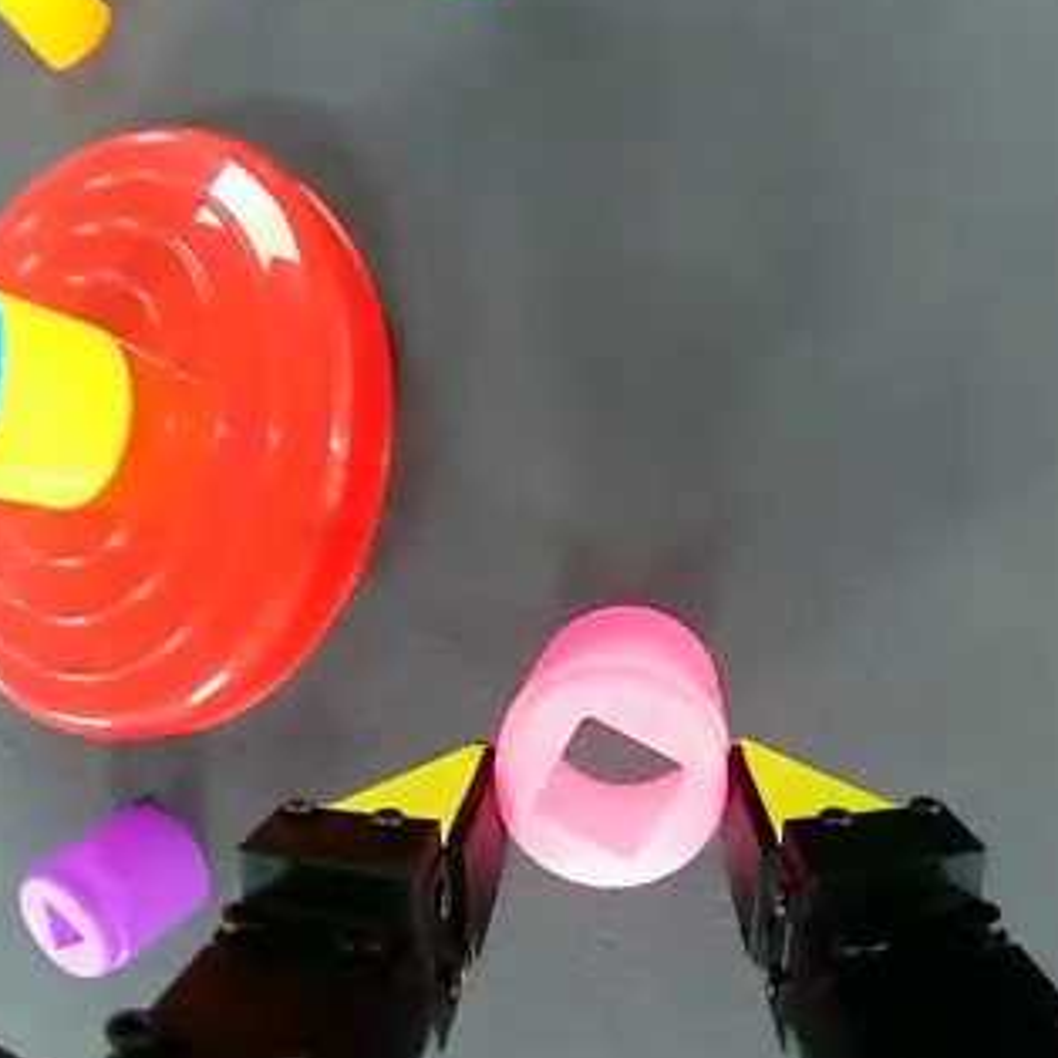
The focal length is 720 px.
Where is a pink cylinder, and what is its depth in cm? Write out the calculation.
Position in the image: (621, 668)
Endpoints: (496, 748), (726, 748)
Span in the image = 726 - 496 = 230 px
Physical span ≈ 3.6 cm
Depth = focal length * physical span / span in the image = 720 * 3.6 / 230 = 11.3 cm
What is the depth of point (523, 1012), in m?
0.163
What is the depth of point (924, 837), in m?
0.077
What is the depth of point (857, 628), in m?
0.173
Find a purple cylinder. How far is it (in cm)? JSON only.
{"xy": [112, 891], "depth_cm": 12.0}
